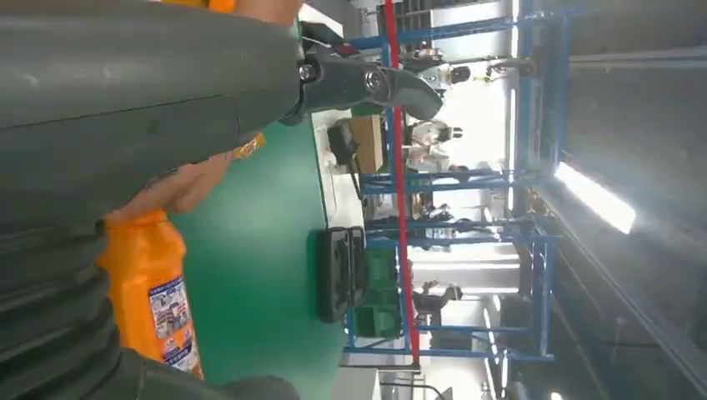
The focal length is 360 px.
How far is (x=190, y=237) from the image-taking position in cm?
46.1
